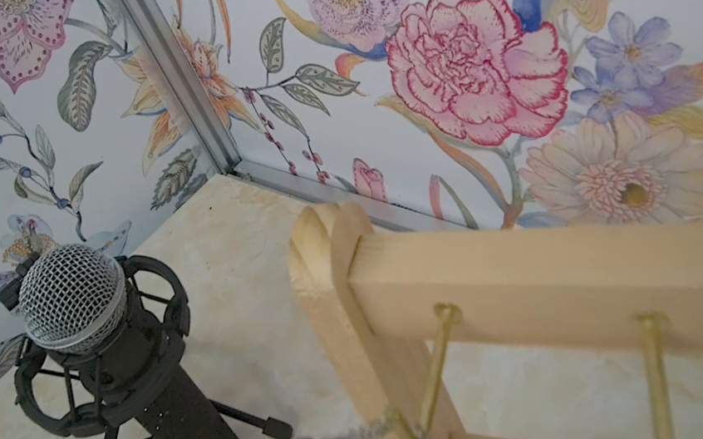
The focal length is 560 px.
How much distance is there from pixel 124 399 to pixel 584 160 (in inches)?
12.80

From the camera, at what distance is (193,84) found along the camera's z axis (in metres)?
0.715

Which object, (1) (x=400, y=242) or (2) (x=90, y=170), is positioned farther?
(2) (x=90, y=170)

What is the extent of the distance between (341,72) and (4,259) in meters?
0.448

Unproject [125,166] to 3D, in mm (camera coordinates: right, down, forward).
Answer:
(-297, -66, 709)

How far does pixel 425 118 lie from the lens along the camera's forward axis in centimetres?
47.8

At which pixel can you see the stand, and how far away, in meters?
(668, 269), 0.106 meters

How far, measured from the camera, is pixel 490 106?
0.420 metres

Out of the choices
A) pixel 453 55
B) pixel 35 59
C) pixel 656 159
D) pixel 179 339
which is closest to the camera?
pixel 179 339

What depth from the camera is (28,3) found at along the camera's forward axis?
0.583m

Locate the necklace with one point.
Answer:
(365, 431)

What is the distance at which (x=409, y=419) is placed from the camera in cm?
15.5

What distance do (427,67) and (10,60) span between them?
46.7 cm

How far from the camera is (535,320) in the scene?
0.120 metres

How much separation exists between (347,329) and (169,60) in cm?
64.2

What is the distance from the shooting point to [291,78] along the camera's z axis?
1.880 ft

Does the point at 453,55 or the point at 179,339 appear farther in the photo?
the point at 453,55

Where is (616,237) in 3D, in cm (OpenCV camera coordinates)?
(5.2, 0.3, 11.5)

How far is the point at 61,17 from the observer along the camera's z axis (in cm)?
61.1
